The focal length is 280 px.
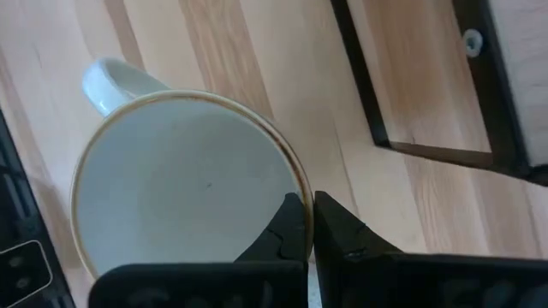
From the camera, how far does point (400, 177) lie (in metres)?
0.22

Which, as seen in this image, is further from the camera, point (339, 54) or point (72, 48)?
point (72, 48)

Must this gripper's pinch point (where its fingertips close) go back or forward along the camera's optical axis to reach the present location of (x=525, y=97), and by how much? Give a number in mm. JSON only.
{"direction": "back", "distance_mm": 39}

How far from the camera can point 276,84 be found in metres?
0.22

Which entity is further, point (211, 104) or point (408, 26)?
point (408, 26)

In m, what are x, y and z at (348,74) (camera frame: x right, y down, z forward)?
(0.056, -0.062, 0.214)

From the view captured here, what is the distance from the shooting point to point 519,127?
73 millimetres

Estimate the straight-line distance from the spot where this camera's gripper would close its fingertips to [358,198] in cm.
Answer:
12.7

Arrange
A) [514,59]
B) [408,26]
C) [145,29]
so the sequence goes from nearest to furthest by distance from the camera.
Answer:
[514,59] < [408,26] < [145,29]

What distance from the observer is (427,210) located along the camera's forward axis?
217mm

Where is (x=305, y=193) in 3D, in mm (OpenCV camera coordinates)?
(11, 14, 99)

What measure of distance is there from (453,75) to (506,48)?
16.0 centimetres

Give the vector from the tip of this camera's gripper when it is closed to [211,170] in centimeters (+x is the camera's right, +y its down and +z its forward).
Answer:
(-3.8, -1.2, 1.2)

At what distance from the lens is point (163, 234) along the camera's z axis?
0.418 ft

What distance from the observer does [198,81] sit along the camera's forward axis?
22.7 cm

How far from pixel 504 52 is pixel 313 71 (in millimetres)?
155

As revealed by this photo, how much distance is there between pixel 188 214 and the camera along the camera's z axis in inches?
5.02

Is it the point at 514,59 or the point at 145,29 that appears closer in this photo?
the point at 514,59

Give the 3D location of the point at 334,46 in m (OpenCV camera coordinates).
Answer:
(0.046, -0.084, 0.213)

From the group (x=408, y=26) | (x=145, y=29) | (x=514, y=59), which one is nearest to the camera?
(x=514, y=59)

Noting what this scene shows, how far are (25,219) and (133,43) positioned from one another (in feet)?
0.61

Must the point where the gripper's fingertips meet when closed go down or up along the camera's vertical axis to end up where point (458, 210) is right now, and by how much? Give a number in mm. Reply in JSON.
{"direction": "down", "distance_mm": 25}

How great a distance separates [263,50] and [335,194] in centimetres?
12.8

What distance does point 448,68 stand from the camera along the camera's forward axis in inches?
8.09

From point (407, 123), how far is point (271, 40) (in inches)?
4.84

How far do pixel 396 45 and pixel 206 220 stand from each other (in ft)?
0.61

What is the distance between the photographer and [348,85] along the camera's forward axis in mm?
215
